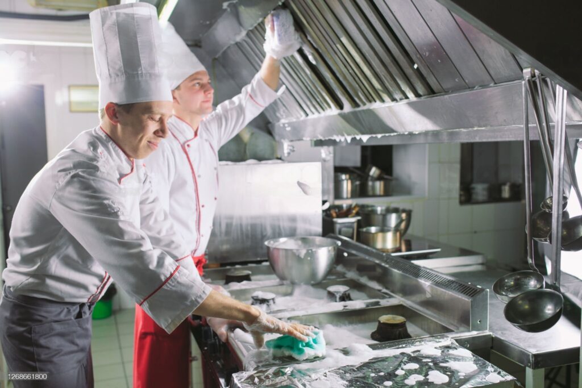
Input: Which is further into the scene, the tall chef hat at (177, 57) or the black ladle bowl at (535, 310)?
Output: The tall chef hat, I'd say.
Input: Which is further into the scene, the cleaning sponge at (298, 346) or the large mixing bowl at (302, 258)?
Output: The large mixing bowl, I'd say.
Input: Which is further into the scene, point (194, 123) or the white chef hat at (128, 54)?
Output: Point (194, 123), I'd say.
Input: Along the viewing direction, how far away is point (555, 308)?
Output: Point (555, 308) sits about 159.7 cm away.
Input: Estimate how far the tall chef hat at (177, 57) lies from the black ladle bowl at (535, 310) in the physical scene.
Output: Somewhere around 170.5 cm.
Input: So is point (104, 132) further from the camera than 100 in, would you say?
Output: Nope
